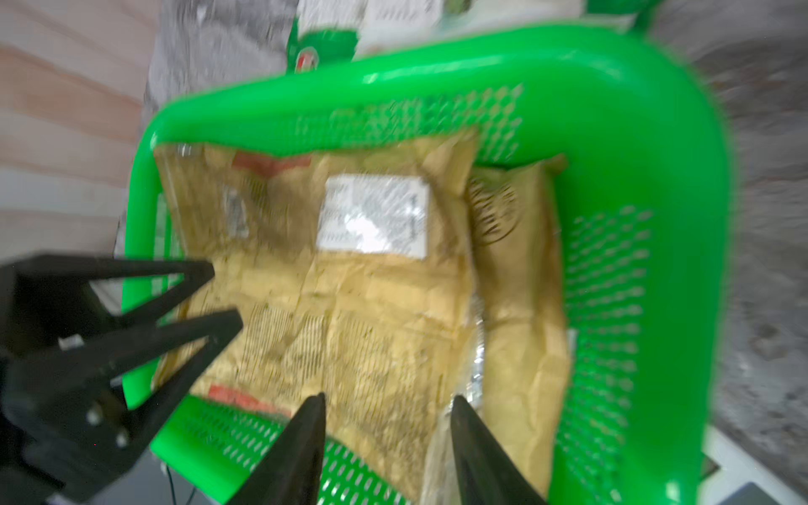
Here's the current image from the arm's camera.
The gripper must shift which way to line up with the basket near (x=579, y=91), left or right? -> right
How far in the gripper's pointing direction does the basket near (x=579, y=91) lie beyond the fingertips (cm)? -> 7.1
